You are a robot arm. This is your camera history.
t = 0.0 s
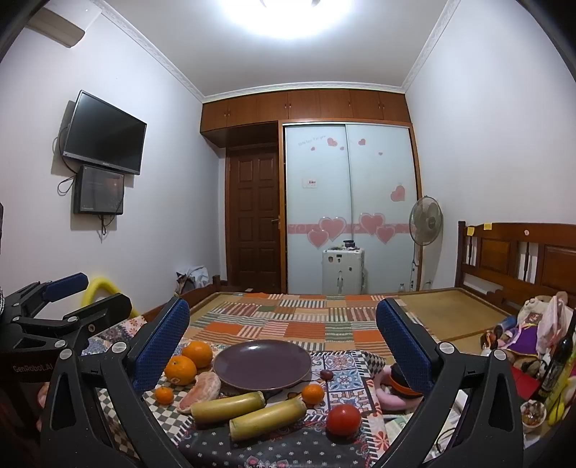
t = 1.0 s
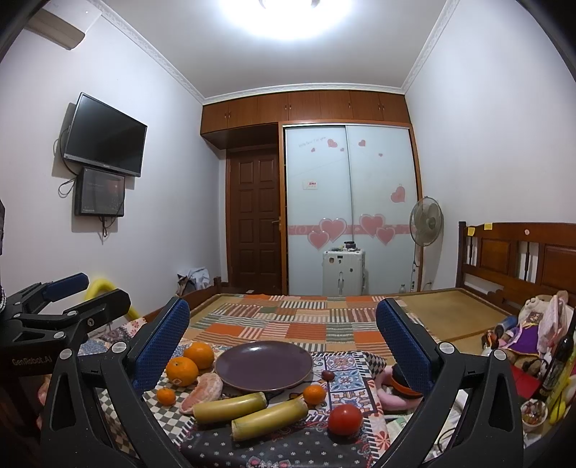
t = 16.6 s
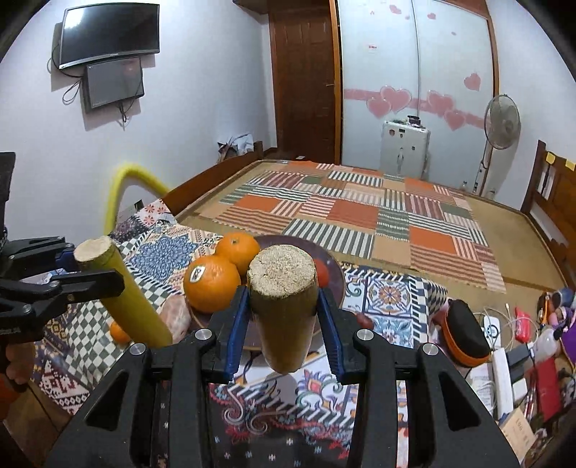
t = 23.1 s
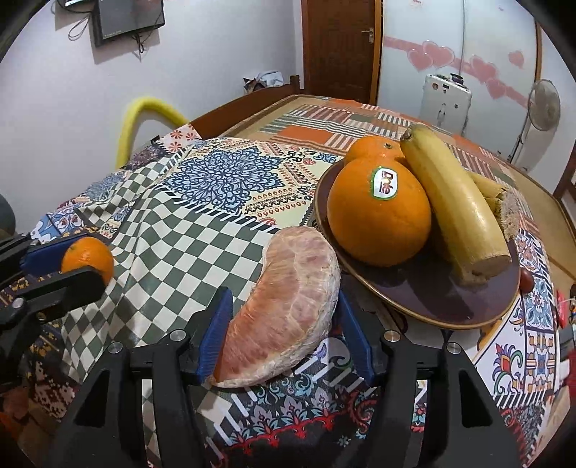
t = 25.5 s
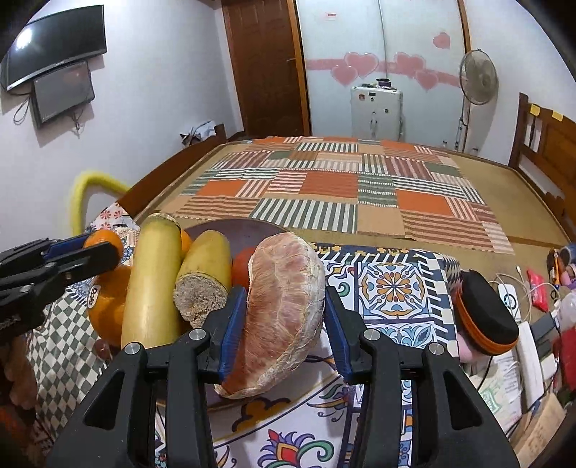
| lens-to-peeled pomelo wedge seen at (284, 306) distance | 4 in |
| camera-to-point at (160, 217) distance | 6 in |
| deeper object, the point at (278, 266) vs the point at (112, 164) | The point at (112, 164) |
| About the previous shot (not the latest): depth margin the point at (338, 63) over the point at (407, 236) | 70 in |
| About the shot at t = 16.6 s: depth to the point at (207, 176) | 40 in |
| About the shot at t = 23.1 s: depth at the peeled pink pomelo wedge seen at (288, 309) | 4 in |
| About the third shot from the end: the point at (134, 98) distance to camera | 36 in |
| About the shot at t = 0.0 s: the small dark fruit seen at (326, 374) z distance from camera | 14 in |
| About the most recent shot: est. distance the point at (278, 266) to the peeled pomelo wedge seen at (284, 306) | 1 in |
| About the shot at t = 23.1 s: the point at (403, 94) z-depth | 55 in |
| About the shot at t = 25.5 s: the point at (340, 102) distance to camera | 63 in |
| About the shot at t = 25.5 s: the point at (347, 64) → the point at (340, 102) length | 14 in |
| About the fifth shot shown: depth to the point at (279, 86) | 83 in |
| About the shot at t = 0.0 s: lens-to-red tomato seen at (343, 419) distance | 8 in |
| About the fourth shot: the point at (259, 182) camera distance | 9 in |
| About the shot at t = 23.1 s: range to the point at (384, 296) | 4 in |
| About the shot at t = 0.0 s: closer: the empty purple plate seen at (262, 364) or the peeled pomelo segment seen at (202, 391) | The peeled pomelo segment |
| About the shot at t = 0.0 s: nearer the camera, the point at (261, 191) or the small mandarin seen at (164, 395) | The small mandarin seen at (164, 395) |
